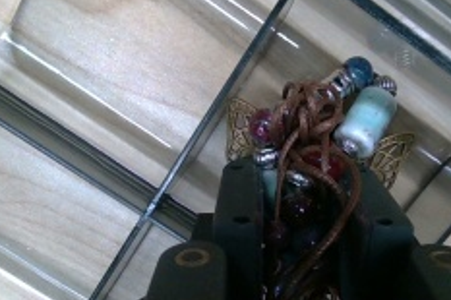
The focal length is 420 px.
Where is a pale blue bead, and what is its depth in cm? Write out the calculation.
Pixel: (362, 128)
Edge pixels: (350, 148), (386, 93)
Span in pixels = √((386 - 350)² + (148 - 93)²) = 66 px
Physical span ≈ 1.4 cm
Distance from the camera = focal length × physical span / span in pixels = 420 × 1.4 / 66 = 8.9 cm
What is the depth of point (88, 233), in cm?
12.8
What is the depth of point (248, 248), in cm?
7.4
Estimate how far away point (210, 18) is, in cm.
11.0
